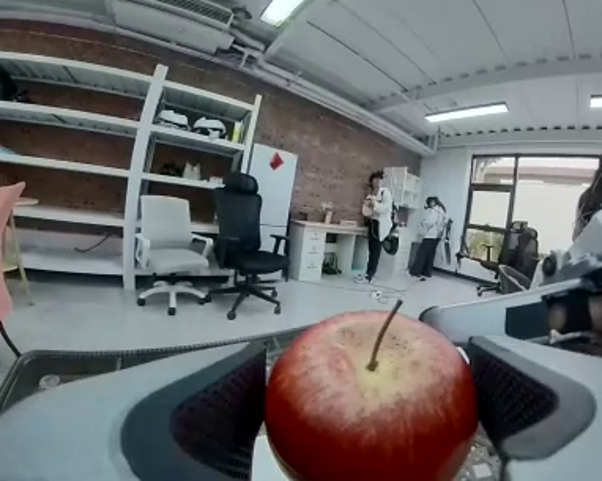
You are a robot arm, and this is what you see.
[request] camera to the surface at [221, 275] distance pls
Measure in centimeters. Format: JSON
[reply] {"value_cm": 234.6}
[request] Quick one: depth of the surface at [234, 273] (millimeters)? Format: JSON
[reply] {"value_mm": 2520}
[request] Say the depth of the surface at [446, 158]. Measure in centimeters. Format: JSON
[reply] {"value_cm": 422.6}
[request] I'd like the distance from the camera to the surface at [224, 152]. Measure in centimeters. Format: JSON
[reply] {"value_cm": 265.6}
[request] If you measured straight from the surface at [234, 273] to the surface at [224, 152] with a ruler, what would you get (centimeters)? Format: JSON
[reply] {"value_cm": 133.3}
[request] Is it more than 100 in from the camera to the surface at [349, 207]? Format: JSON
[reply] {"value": true}
